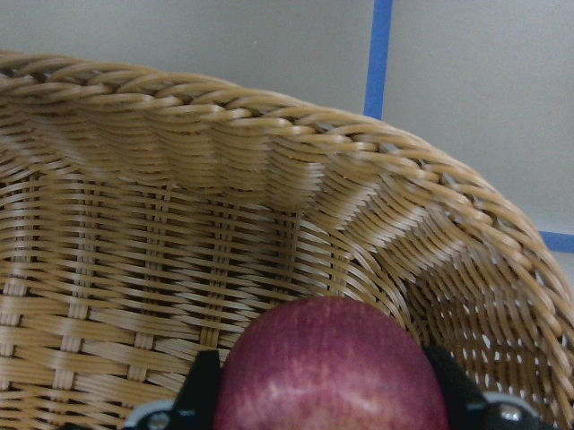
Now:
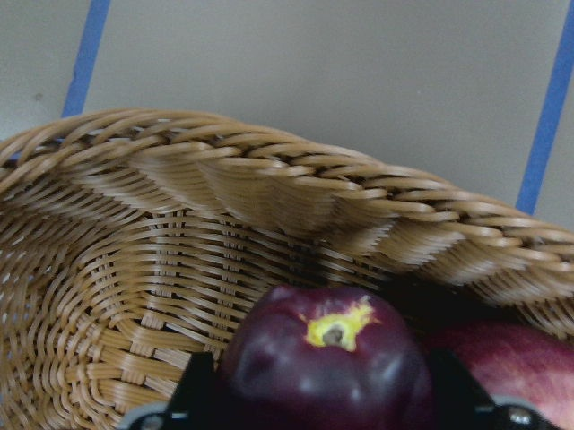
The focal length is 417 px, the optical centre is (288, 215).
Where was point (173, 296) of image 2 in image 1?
[36, 262]
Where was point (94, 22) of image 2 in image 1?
out of view
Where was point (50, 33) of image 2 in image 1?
out of view
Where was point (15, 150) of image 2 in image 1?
out of view
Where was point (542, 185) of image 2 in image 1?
[384, 111]
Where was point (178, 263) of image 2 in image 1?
[37, 228]
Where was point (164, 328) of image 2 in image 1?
[30, 295]
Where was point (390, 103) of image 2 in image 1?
[232, 55]
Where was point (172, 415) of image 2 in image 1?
on the gripper
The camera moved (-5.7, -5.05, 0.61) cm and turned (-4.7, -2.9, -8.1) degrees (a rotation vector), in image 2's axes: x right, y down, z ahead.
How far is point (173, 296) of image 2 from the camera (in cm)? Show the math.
In image 1: (36, 262)
Lens distortion: small
With the camera's turn undone = (36, 262) rotated by (4.7, 2.9, 8.1) degrees = (63, 194)
Disparity in x = 63 - 173 = -110 px
Pixels from centre = 63 - 288 = -225 px
Depth = (focal length * move right - pixels from centre * move ahead) / disparity = (417 * (-5.7) - (-225) * 0.61) / (-110) = (-2376.9 - (-137.25)) / (-110) = -2239.65 / (-110) = 20.4 cm
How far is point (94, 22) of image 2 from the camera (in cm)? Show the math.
In image 1: out of view, so can't triangulate
Depth ≈ 21.5 cm
